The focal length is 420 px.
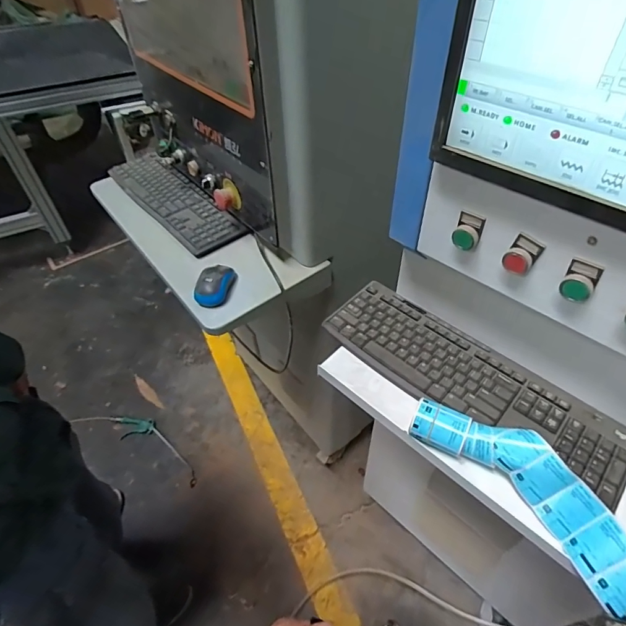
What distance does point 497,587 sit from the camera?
125.1 centimetres

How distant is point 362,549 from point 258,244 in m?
1.112

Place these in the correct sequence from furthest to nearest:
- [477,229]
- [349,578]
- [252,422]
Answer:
[252,422]
[349,578]
[477,229]

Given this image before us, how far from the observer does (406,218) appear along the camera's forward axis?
1.803ft

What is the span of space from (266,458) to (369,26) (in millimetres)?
1460

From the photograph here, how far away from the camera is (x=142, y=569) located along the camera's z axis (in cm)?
138.1

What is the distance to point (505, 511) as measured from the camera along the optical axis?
51.3cm

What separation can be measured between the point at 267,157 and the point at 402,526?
1245mm

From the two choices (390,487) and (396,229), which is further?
(390,487)

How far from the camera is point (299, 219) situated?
2.375 feet

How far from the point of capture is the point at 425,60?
1.386ft

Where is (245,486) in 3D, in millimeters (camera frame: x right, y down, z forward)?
(-249, 645, 1600)

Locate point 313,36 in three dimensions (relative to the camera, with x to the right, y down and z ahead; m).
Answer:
(0.001, -0.357, 0.522)

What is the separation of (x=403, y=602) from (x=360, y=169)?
1.309 m

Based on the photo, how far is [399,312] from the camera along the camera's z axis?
695 millimetres

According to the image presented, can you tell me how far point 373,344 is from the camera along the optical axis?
65.1cm

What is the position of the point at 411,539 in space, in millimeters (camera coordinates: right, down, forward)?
(316, 724, 1369)

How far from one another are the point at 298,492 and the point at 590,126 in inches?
57.89

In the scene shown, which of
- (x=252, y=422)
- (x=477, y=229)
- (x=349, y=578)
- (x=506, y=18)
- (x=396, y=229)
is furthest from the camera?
(x=252, y=422)

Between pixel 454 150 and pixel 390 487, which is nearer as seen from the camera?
pixel 454 150

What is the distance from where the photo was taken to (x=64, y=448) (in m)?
0.654

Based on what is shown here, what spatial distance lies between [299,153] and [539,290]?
1.286 feet

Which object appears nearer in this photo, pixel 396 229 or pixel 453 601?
pixel 396 229
